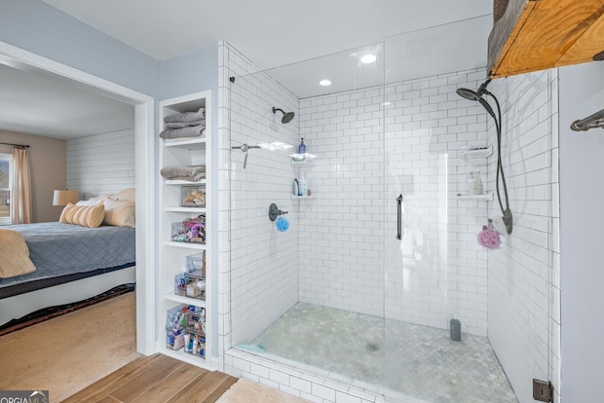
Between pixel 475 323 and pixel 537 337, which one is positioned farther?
pixel 475 323

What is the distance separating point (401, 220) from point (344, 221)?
2.40ft

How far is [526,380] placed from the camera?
1522 millimetres

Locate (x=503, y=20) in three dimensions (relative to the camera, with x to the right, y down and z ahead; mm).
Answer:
(451, -405, 618)

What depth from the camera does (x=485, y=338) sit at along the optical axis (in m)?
1.99

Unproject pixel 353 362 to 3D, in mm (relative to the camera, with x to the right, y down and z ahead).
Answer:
(377, 1190, 2005)

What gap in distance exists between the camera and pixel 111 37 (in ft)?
6.41

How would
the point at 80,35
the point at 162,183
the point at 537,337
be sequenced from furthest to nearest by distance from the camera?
the point at 162,183, the point at 80,35, the point at 537,337

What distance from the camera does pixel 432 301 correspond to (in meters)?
1.99

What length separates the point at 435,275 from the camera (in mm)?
1979

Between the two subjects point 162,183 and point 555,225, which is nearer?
point 555,225

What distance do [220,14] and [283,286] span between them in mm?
2314

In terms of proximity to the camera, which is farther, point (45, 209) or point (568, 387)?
point (45, 209)

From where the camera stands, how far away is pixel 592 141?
107cm

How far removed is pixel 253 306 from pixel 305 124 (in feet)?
6.01

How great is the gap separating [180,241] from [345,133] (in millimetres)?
1813

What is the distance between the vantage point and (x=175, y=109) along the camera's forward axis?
237cm

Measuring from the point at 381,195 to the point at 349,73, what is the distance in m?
1.11

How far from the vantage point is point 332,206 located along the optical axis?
275cm

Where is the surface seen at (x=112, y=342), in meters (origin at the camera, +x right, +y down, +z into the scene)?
(-1.73, 1.28, 2.45)

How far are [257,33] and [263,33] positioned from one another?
4cm

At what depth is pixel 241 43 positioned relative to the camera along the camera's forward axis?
2102 millimetres

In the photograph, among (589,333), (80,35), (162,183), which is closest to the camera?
(589,333)
